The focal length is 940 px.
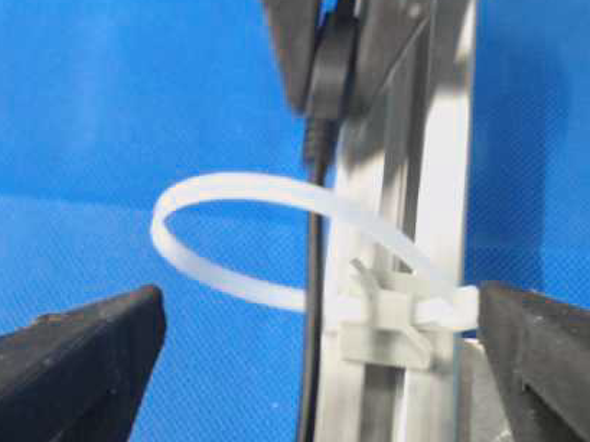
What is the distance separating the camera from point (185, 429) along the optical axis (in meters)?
0.215

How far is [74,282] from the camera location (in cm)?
23.4

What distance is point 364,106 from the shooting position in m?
0.204

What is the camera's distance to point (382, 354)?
18.7cm

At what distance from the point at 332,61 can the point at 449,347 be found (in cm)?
6.3

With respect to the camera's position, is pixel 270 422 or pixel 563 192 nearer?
pixel 270 422

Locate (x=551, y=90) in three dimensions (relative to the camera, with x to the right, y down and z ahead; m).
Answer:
(0.070, -0.036, 0.255)

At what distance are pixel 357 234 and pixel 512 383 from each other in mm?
71

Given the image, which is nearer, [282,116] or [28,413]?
[28,413]

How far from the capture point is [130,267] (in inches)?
9.25

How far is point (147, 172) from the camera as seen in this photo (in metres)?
0.248

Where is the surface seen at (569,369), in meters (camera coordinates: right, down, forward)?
(0.033, 0.018, 0.111)

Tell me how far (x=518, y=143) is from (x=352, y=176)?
5.9 cm

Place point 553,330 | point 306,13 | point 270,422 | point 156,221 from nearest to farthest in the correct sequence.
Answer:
point 553,330 < point 156,221 < point 306,13 < point 270,422

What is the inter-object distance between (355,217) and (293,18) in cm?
5.0

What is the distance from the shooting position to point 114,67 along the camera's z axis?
26.5 cm

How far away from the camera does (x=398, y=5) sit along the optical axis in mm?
182
